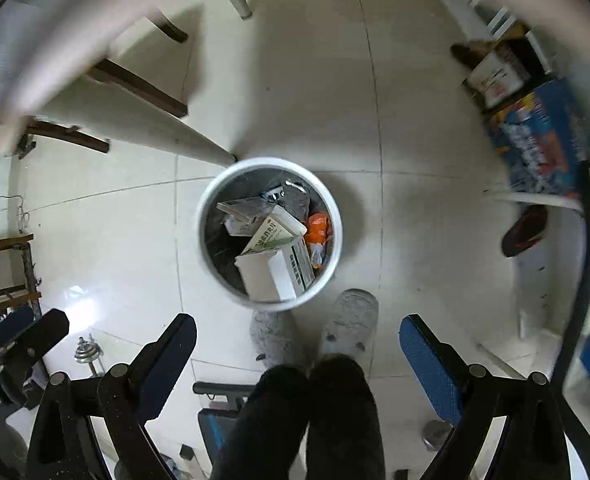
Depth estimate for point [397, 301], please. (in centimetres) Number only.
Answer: 64.6
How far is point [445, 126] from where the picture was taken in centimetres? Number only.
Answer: 57.6
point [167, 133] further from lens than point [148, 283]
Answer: nope
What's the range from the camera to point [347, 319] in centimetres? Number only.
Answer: 60.7
